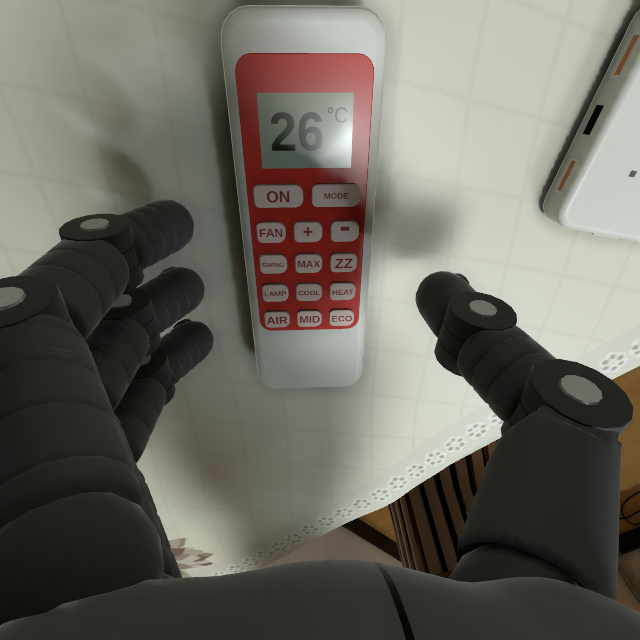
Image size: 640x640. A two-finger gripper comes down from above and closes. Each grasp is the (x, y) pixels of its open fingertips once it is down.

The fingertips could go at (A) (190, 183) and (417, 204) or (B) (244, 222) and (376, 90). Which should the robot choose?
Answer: A

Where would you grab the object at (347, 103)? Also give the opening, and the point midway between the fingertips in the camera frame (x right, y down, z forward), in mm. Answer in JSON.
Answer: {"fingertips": [[218, 236], [394, 233]], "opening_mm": 72, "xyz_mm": [-5, -35, 156]}

